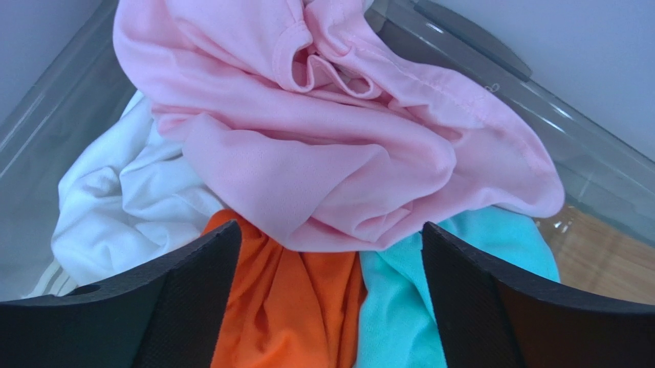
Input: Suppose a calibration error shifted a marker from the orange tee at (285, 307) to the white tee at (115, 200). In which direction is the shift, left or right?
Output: left
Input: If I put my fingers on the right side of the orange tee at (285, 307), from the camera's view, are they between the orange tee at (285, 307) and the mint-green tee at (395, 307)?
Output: yes
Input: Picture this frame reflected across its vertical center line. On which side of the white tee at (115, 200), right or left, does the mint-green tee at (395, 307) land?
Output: left
